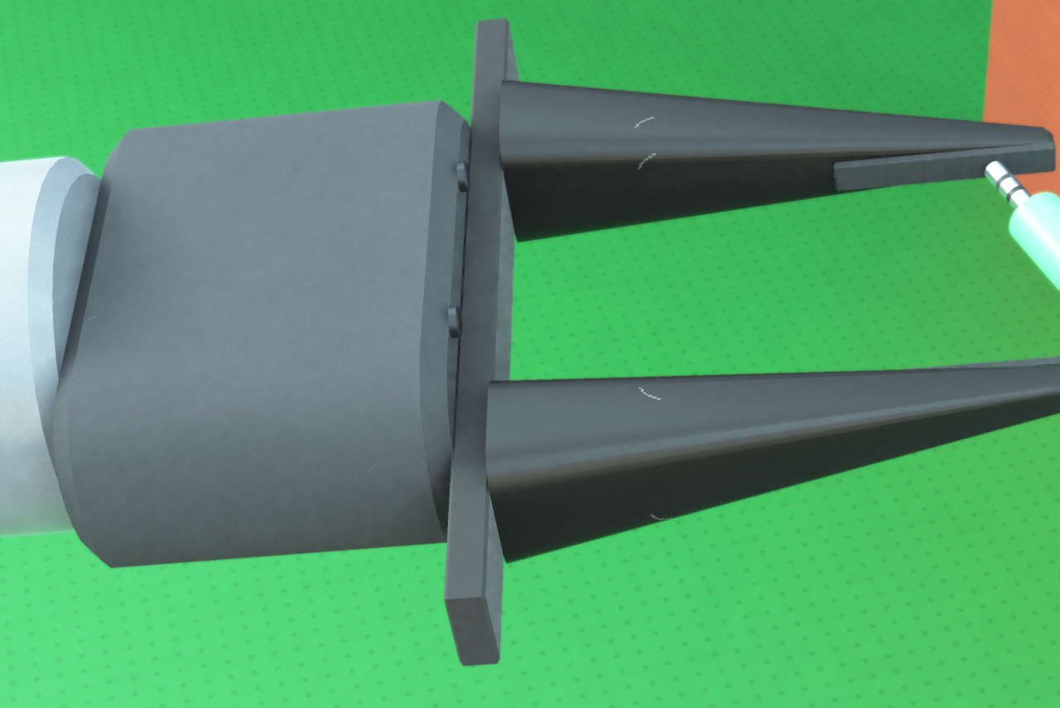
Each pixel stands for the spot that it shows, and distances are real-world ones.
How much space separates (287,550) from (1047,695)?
1493 millimetres

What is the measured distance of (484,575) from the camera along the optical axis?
35.5 centimetres

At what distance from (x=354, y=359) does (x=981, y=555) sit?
1.616m

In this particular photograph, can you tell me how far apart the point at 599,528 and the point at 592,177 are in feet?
0.231

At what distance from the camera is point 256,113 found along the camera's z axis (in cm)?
255.9

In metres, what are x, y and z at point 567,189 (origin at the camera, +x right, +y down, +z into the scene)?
(0.006, -0.028, 0.420)

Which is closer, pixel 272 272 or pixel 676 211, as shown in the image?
pixel 272 272

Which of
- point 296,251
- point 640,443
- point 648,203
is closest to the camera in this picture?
point 640,443

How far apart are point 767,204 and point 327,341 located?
87mm

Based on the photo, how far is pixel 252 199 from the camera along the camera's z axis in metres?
0.404

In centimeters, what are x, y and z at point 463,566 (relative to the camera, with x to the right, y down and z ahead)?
(-1.0, 3.0, 35.7)

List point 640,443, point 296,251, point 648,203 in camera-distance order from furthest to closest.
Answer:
point 648,203
point 296,251
point 640,443

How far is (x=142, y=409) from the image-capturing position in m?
0.375

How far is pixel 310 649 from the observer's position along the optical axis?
187.2cm

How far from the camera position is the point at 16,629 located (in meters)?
1.902

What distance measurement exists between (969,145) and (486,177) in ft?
0.263

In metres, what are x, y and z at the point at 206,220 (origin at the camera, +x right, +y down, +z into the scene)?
(-0.052, -0.022, 0.402)

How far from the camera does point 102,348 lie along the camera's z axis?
0.383 metres

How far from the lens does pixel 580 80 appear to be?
2598 mm

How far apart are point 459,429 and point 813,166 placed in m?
0.082

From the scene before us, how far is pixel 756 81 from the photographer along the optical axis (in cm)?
258.3

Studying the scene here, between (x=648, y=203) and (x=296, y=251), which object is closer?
(x=296, y=251)

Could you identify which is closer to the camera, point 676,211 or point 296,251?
point 296,251
